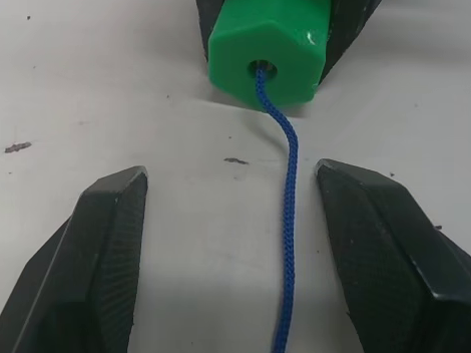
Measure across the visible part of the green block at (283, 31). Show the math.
Physical size ≈ 2.7 cm
Endpoints: (216, 24), (327, 37)
Apparent size = √((327 - 216)² + (37 - 24)²) = 112 px
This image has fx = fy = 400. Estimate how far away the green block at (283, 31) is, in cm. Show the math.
Depth = focal length · physical size / apparent size = 400 · 2.7 / 112 = 9.6 cm
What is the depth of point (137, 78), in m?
0.122
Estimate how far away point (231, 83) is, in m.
0.105
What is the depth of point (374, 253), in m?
0.067
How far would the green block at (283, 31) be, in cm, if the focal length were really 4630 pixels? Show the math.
Depth = focal length · physical size / apparent size = 4630 · 2.7 / 112 = 111.6 cm
